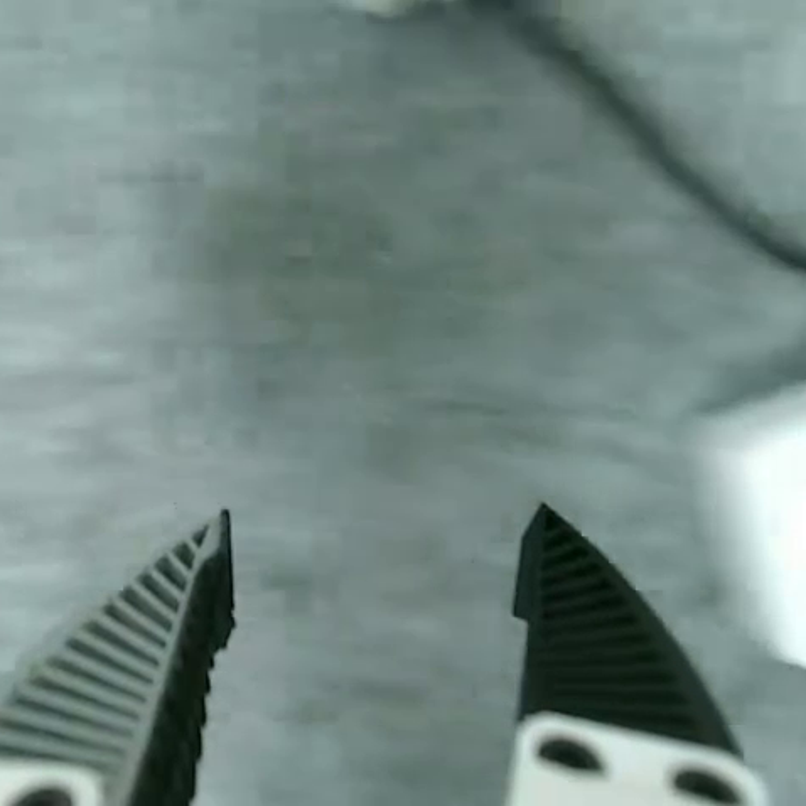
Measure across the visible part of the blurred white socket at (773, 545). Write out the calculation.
Real size: about 5.7 cm
Opposite edges: (773, 393), (773, 653)
Size in the image = 653 - 393 = 260 px
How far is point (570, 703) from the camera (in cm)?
8.1
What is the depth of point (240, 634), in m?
0.163
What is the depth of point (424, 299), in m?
0.149
